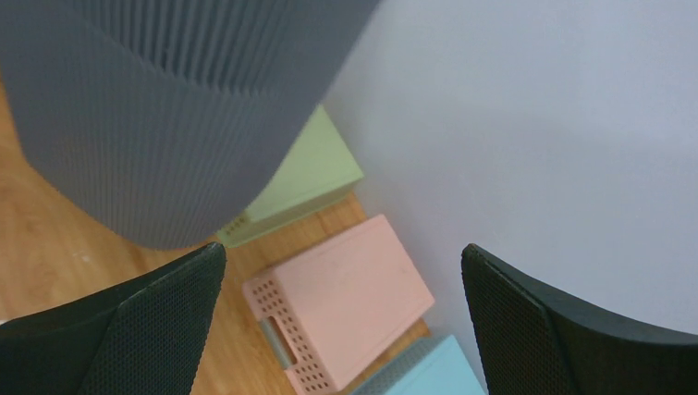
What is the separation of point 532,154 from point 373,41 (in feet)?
1.140

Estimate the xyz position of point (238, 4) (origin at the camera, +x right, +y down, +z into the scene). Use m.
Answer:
(-0.051, -0.090, 0.185)

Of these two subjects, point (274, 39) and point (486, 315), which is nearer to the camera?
point (486, 315)

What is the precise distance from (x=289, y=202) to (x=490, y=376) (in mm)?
532

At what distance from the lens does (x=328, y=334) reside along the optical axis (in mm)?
565

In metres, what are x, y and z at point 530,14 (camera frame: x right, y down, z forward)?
(0.255, -0.258, 0.552)

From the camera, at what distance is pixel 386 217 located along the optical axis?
31.72 inches

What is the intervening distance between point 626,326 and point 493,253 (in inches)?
24.80

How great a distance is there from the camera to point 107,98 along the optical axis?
0.234 meters

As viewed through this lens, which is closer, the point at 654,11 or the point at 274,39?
the point at 274,39

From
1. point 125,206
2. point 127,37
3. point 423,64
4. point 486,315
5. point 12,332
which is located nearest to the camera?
point 12,332

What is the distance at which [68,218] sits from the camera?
51.3cm

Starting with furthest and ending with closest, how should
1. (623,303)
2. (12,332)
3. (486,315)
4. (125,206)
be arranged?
(623,303) > (125,206) > (486,315) > (12,332)

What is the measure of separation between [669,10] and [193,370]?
0.601 metres

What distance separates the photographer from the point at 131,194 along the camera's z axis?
0.297 m

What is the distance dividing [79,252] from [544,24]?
0.684m

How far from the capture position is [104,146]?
0.265 meters

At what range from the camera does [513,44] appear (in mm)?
576

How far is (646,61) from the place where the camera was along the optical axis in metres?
0.476

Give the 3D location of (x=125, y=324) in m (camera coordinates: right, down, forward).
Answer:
(-0.049, 0.028, 0.088)

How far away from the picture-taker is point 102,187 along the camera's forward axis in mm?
299

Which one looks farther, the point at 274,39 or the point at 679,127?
the point at 679,127

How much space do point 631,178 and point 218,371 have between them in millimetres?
609
